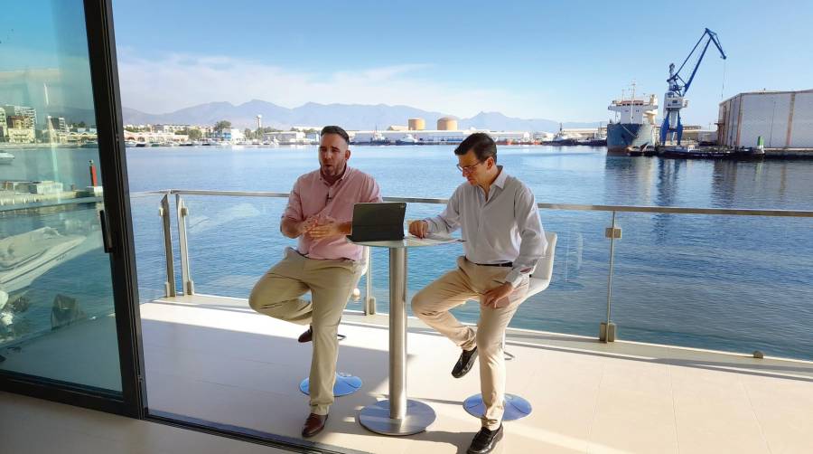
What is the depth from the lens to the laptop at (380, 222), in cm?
227.3
